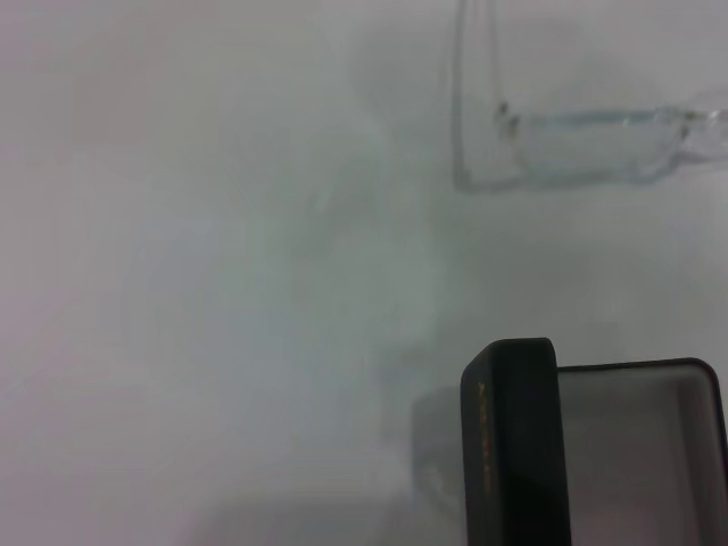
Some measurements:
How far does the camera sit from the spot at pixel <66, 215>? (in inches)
Depth: 13.3 in.
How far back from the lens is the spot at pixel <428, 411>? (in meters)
Around 0.275 m.
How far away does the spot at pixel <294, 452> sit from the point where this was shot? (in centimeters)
Roughly 28.2 cm from the viewpoint.
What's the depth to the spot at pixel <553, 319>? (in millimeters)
Around 275 mm.
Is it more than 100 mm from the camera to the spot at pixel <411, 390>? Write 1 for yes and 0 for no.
1
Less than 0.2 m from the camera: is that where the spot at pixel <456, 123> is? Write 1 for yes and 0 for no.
0
